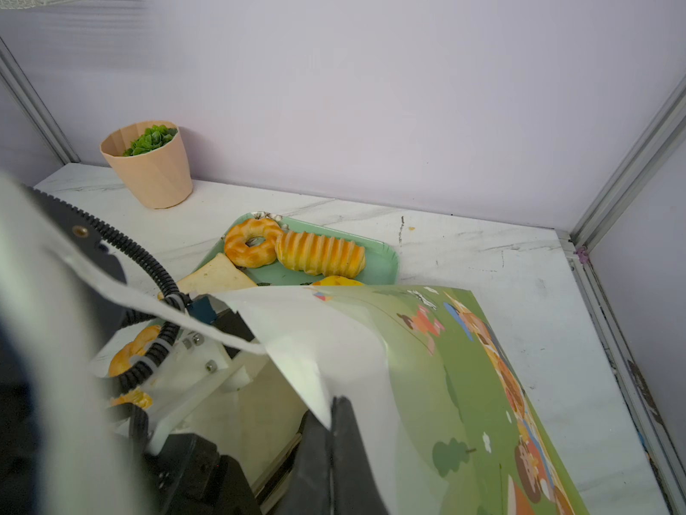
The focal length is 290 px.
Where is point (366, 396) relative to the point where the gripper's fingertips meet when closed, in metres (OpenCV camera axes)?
(0.014, -0.002, 0.009)

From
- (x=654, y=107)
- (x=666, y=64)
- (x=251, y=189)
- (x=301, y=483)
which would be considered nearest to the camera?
(x=301, y=483)

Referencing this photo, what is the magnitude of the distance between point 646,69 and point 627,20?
0.233ft

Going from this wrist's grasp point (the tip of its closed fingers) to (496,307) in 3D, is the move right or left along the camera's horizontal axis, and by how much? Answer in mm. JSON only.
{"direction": "right", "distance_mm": 232}

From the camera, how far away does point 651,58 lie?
38.5 cm

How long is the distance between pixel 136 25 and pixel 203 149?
0.219 m

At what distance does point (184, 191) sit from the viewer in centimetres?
57.8

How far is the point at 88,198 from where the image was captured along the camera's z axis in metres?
0.594

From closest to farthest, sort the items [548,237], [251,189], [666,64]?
1. [666,64]
2. [548,237]
3. [251,189]

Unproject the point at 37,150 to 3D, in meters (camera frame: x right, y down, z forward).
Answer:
(-0.740, -0.241, 0.652)

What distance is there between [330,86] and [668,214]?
1.712ft

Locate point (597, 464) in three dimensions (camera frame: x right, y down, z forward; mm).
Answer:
(266, 202, 322)

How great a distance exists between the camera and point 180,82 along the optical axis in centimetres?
52.8

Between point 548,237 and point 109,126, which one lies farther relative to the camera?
point 109,126

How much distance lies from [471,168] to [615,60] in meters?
0.210

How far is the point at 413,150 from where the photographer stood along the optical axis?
1.732 ft

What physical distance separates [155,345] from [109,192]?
0.636m

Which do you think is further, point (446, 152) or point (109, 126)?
point (109, 126)

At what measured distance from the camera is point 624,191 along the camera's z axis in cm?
48.0

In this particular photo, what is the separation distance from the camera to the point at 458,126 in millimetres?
486

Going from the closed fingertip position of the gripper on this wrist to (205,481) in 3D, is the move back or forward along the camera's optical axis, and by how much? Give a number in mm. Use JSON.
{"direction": "forward", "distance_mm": 27}

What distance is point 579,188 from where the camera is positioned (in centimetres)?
51.6

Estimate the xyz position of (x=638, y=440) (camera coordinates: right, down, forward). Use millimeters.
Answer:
(323, 187, 338)

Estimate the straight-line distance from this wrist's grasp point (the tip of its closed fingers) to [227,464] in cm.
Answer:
8.4

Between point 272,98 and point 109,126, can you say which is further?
point 109,126

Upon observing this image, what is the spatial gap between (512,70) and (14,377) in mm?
553

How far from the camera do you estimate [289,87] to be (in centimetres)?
49.6
